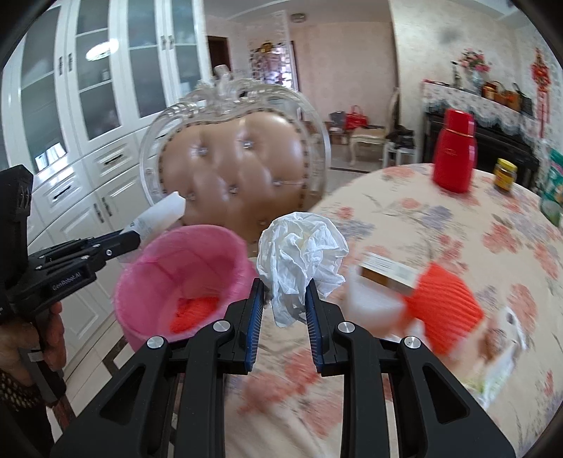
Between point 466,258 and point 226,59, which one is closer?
point 466,258

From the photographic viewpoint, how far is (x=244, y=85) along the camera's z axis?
49.6 cm

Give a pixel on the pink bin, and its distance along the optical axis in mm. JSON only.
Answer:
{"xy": [169, 268], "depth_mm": 399}

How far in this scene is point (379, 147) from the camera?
8.426 ft

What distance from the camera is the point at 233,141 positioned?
0.52m

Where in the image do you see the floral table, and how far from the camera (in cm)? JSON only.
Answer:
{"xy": [457, 226], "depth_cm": 35.9}

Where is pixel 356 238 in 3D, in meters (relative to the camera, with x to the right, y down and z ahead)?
(0.132, 0.010, 0.372)

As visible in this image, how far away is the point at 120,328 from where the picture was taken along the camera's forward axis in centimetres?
103.3

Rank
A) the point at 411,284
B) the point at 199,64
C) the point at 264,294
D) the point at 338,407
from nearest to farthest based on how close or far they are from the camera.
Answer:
the point at 264,294, the point at 338,407, the point at 411,284, the point at 199,64

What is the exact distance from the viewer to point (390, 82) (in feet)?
8.75

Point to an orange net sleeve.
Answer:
(443, 299)

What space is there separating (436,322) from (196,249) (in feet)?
1.35

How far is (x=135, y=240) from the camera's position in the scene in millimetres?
177

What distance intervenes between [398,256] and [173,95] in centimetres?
164.2

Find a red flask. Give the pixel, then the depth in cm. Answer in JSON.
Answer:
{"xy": [454, 155], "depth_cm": 42.8}

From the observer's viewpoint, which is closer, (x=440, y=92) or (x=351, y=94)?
(x=440, y=92)

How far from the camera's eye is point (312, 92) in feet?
11.27

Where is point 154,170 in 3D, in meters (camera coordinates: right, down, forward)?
(-0.366, -0.178, 0.524)

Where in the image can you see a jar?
(505, 174)

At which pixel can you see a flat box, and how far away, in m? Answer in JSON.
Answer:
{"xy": [387, 273], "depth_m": 0.214}

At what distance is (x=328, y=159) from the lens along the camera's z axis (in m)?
0.56

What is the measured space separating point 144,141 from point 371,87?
12.478ft

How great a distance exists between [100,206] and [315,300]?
4.495 ft
